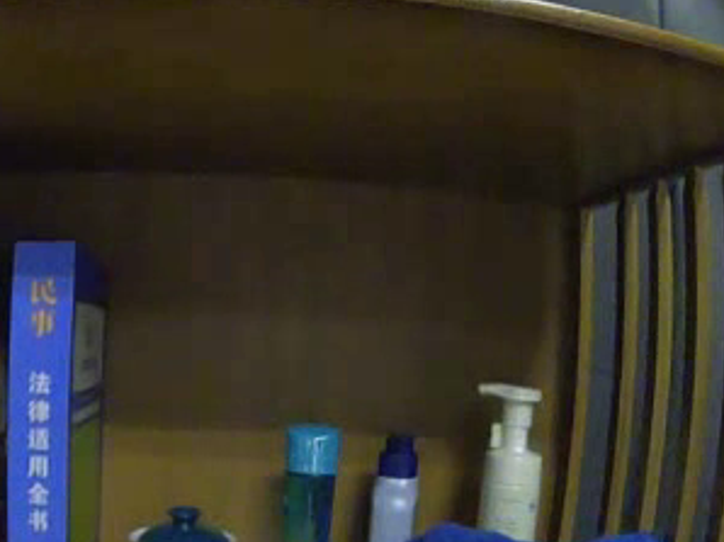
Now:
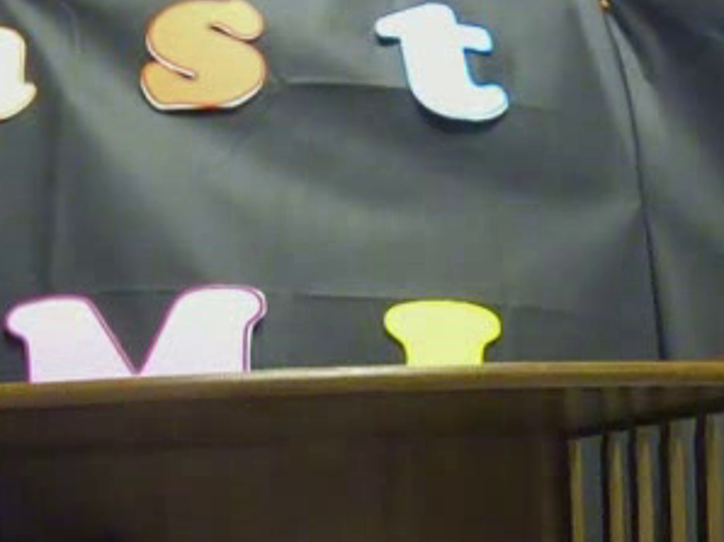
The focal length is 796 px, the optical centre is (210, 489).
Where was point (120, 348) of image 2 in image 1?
hidden
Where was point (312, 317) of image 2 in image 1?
hidden
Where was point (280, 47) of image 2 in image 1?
out of view
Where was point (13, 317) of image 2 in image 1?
hidden
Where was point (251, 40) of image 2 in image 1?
out of view
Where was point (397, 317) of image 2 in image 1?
hidden
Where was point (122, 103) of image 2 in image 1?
out of view
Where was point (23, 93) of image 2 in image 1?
out of view
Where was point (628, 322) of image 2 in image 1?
hidden
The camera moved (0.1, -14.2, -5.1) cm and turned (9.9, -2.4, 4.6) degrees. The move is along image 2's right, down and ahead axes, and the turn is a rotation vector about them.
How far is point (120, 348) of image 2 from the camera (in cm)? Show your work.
In image 1: hidden, so can't triangulate
Estimated depth ~ 102.1 cm
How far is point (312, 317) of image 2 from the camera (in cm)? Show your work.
In image 1: hidden, so can't triangulate
Estimated depth ~ 102.7 cm
